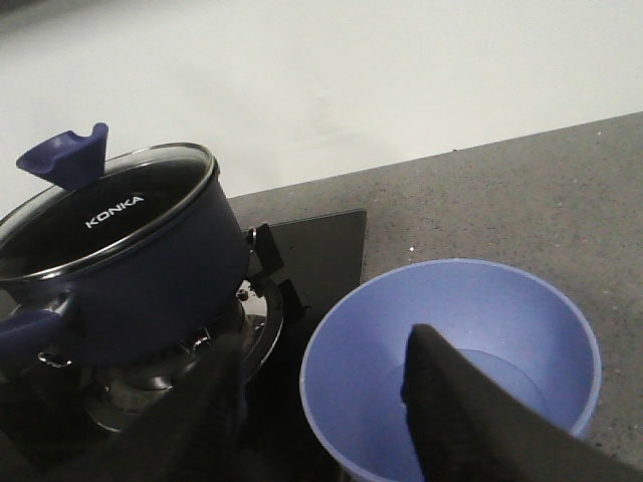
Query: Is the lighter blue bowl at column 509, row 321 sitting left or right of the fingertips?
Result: Right
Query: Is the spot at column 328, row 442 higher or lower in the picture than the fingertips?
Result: Lower
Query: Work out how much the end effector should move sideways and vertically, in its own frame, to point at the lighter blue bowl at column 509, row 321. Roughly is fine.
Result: Right 5 in and down 3 in
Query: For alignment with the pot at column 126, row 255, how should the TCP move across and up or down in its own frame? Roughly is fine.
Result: Left 5 in and down 2 in
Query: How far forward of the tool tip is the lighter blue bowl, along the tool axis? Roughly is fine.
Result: 6 in
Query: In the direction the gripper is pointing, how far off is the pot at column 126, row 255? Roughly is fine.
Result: 7 in
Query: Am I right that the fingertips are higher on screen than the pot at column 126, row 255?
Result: No
